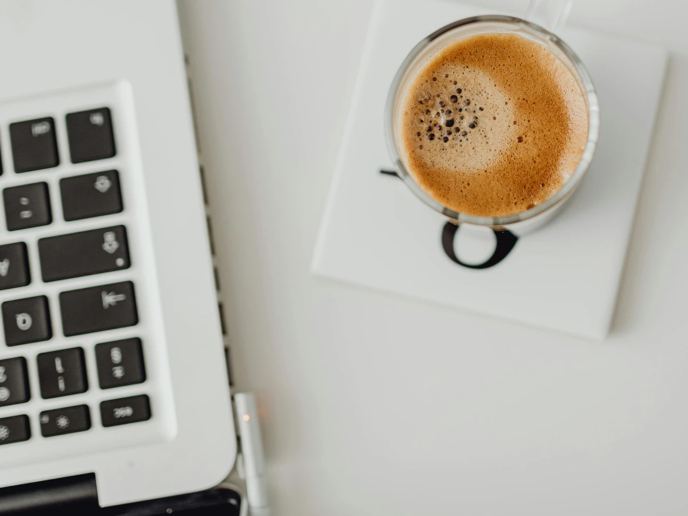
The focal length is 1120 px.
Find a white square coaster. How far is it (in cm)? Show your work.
Location: (540, 256)
Opposite edges: (330, 188), (636, 193)
Size in the image = √((636 - 330)² + (193 - 188)²) = 306 px
Physical size ≈ 10.1 cm
Distance from the camera = focal length × physical size / size in the image = 1120 × 10.1 / 306 = 37.0 cm
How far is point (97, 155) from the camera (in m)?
0.35
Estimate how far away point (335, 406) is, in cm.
37.1
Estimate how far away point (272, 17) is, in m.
0.38
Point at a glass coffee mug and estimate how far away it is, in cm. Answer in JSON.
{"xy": [556, 48], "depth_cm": 34.2}
